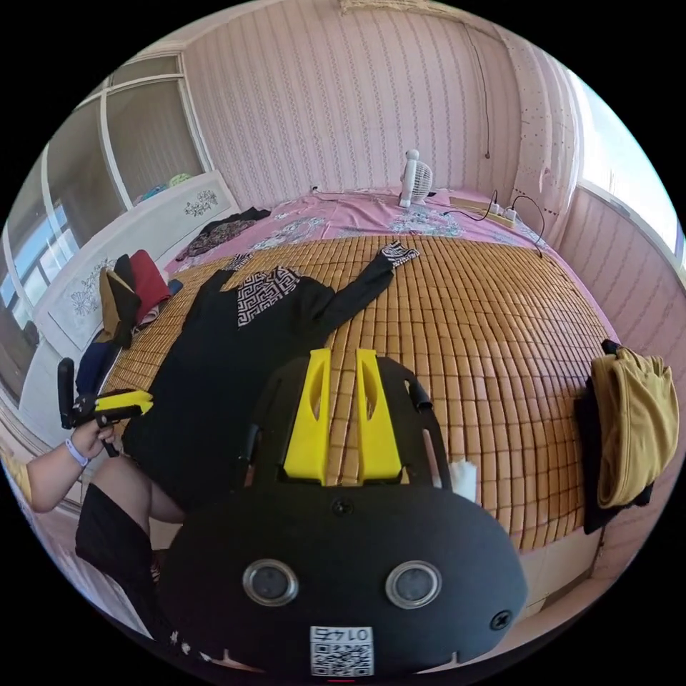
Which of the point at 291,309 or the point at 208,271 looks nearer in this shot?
the point at 291,309

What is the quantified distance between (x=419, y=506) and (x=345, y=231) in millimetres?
832

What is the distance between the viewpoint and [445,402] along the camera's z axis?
26.9 centimetres

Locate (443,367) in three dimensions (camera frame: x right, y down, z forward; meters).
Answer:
(0.170, 0.030, 0.304)

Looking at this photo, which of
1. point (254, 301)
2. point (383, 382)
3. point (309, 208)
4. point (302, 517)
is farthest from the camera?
point (309, 208)

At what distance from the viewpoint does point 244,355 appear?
0.383m

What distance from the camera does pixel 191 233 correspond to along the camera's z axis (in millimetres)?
1108

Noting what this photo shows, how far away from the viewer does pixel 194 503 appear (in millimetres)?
211

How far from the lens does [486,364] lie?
0.290 meters

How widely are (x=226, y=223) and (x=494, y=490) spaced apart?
1.640 m

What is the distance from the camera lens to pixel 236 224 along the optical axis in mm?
1019

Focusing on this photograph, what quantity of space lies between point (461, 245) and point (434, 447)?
71.5 centimetres

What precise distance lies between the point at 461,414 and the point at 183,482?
1.523ft

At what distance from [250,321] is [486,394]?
0.501 meters

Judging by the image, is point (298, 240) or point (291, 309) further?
point (298, 240)

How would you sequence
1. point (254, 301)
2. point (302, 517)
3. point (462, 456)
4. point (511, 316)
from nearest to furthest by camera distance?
point (302, 517)
point (462, 456)
point (511, 316)
point (254, 301)

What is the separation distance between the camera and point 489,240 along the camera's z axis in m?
0.560

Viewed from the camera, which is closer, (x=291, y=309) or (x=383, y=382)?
(x=383, y=382)

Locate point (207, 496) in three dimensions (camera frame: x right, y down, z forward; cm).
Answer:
(-20.5, 22.7, 21.8)

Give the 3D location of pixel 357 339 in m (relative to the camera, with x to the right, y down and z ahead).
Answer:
(0.032, -0.019, 0.368)

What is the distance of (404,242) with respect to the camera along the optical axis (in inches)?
23.01

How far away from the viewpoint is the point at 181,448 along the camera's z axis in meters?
0.271

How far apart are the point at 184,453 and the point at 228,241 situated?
1.131 m
